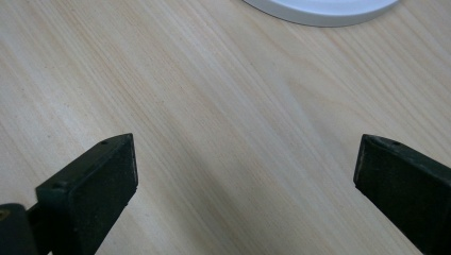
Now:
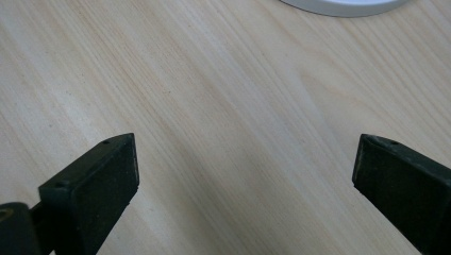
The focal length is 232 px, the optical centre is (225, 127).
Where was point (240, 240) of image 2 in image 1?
[233, 243]
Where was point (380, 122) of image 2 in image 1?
[365, 125]
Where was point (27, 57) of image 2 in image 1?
[27, 72]
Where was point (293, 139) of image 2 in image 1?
[282, 144]
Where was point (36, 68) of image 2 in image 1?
[36, 82]
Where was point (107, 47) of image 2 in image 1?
[103, 60]
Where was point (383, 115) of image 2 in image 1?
[368, 118]
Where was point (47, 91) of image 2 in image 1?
[46, 104]
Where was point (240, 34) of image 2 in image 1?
[229, 45]
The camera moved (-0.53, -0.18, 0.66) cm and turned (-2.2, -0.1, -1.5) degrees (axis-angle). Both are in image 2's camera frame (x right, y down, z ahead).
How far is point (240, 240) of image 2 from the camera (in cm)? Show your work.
Match in image 1: (233, 243)
Lens distortion: small
Without the rotation = (233, 243) rotated by (2.2, 0.1, 1.5) degrees = (230, 232)
Shift in x = 230 - 240 = -10 px
Pixels from centre = 230 - 225 = 5 px
Depth = (focal length * move right - pixels from centre * move ahead) / shift = (232 * (-0.53) - 5 * 0.66) / (-10) = (-122.96 - 3.3) / (-10) = -126.26 / (-10) = 12.6 cm
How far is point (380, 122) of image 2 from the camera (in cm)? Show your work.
Match in image 1: (365, 125)
Lens distortion: small
Without the rotation = (365, 125) rotated by (2.2, 0.1, 1.5) degrees = (366, 120)
Shift in x = 366 - 380 = -14 px
Pixels from centre = 366 - 225 = 141 px
Depth = (focal length * move right - pixels from centre * move ahead) / shift = (232 * (-0.53) - 141 * 0.66) / (-14) = (-122.96 - 93.06) / (-14) = -216.02 / (-14) = 15.4 cm
